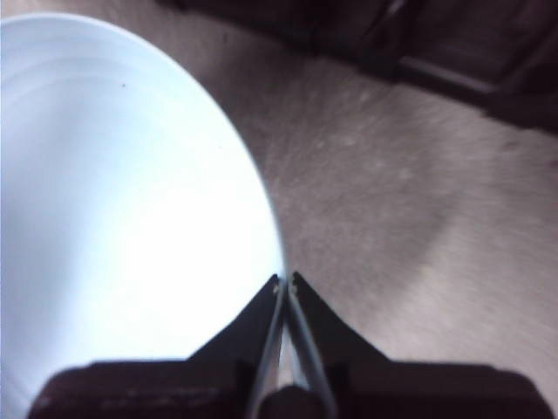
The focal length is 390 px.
Where along the depth axis is the blue plate at pixel (122, 218), counting from the camera? Answer: The z-distance from the camera to the blue plate at pixel (122, 218) is 0.182 m.
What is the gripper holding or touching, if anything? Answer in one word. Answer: Plate
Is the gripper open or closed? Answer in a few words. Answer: Closed, with its tips together
How far is the surface at (196, 196) from me, looking through this camera? Answer: From the viewpoint of this photo, the surface at (196, 196) is 0.168 m away.
Say whether the surface at (481, 270) is located less than 0.1 m from the camera that shot this. Reply YES or NO. Answer: NO
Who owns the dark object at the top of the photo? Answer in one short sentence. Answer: I can't tell who owns it from the photo.
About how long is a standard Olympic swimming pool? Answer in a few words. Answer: About 50 metres
Check: the surface at (269, 182) nearer than 0.5 m to camera? Reply YES or NO. Answer: YES
